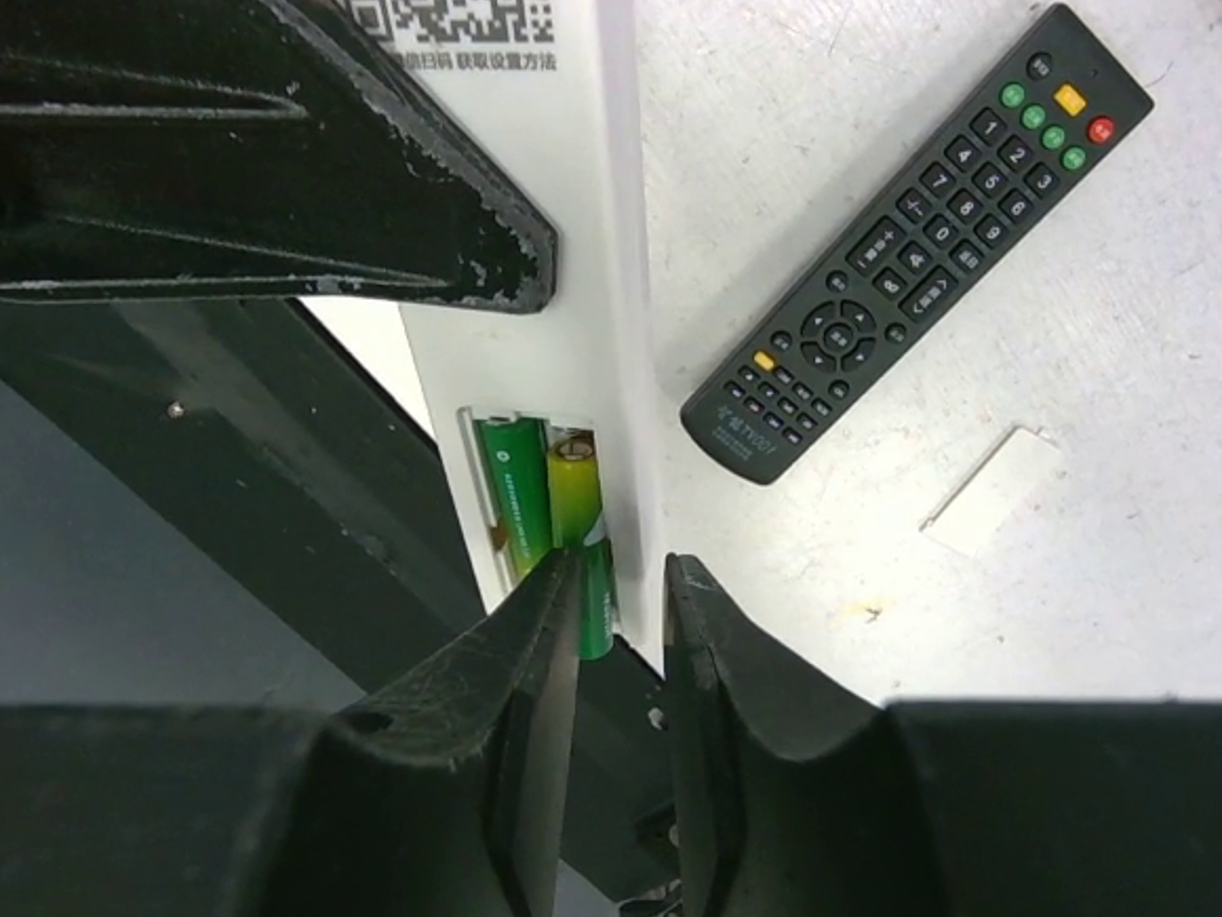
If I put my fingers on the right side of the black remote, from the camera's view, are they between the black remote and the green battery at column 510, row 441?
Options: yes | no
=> no
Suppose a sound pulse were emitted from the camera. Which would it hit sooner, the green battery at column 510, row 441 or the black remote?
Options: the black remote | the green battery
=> the green battery
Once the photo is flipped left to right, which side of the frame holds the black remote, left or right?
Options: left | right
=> left
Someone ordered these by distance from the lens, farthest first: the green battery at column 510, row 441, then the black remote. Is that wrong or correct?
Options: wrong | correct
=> wrong
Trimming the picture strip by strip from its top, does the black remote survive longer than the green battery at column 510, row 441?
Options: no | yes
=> no
